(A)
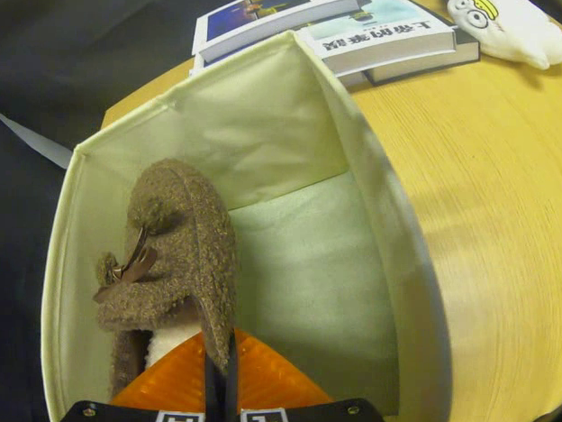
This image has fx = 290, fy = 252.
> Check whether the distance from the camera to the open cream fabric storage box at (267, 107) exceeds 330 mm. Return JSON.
{"result": false}
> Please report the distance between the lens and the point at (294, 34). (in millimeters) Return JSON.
{"result_mm": 135}
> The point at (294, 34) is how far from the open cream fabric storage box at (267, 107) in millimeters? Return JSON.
{"result_mm": 63}
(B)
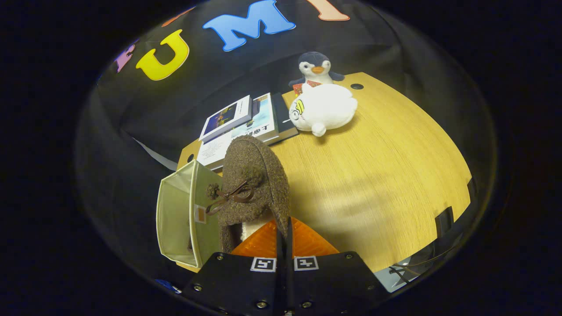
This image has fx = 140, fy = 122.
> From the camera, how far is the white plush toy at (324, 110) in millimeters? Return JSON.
{"result_mm": 328}
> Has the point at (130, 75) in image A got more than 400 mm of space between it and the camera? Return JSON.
{"result": true}
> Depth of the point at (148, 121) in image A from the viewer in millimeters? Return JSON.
{"result_mm": 180}
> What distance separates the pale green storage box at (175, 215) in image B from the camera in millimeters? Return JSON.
{"result_mm": 317}
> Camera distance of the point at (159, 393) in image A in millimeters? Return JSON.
{"result_mm": 75}
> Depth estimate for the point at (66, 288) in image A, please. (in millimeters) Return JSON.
{"result_mm": 142}
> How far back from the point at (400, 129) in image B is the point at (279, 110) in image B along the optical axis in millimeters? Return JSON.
{"result_mm": 172}
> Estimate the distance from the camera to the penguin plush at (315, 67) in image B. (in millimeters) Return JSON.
{"result_mm": 322}
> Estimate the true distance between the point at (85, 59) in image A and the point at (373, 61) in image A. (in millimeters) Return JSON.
{"result_mm": 648}
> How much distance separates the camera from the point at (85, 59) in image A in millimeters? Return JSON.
{"result_mm": 504}
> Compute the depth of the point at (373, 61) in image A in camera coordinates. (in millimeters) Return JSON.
{"result_mm": 267}
